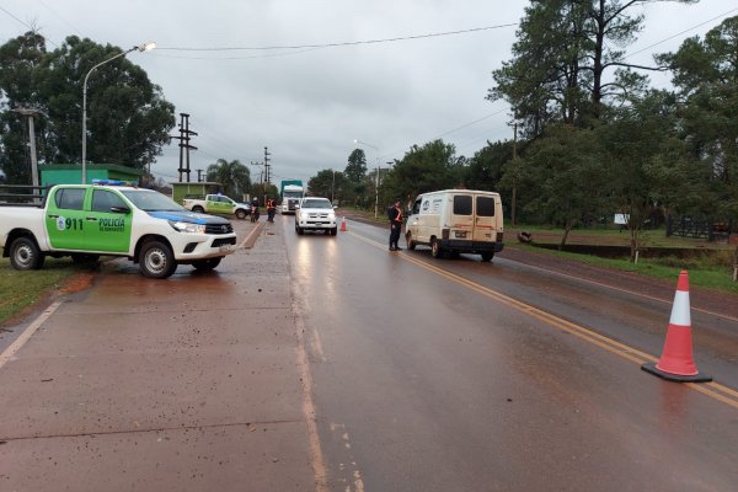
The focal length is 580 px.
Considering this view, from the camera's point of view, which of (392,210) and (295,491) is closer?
(295,491)

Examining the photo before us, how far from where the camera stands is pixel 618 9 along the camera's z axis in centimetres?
3816

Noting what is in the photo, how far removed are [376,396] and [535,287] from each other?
8248mm

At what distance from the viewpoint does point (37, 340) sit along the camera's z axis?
670 centimetres

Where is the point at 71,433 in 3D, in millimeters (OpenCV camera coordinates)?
(-2131, 1346, 4129)

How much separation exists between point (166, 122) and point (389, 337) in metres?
54.6

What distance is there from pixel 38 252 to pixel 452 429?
422 inches

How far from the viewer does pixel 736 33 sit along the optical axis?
36.8m

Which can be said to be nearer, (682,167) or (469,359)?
(469,359)

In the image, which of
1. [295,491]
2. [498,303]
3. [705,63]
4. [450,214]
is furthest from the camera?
[705,63]

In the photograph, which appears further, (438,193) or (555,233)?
(555,233)

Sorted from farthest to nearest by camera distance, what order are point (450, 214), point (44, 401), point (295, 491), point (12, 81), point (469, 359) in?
point (12, 81), point (450, 214), point (469, 359), point (44, 401), point (295, 491)

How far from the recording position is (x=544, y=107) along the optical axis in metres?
41.2

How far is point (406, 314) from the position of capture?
28.1 ft

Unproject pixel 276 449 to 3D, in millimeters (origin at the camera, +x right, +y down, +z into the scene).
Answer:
(-636, 1393, 3939)

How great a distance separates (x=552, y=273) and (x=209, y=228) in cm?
943

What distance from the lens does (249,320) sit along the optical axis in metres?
7.88

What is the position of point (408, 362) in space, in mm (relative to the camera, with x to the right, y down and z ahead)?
(420, 1220, 6043)

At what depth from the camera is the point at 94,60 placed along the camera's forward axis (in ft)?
172

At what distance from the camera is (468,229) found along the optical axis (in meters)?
17.6

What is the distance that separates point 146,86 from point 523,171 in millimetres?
41987

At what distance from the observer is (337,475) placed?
3605 millimetres

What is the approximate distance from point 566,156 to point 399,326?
58.1 feet
